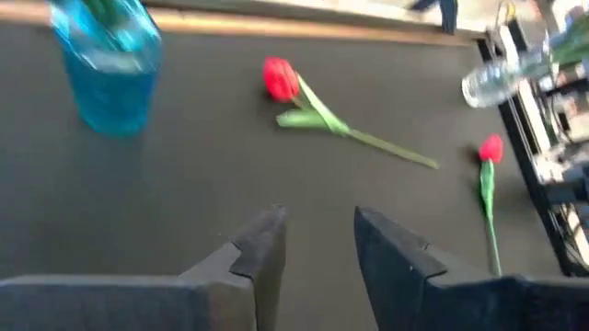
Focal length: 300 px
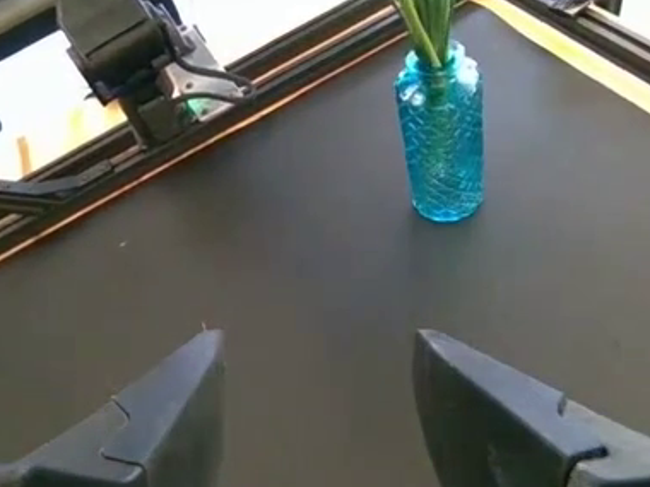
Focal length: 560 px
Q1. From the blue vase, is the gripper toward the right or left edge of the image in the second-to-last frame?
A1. Right.

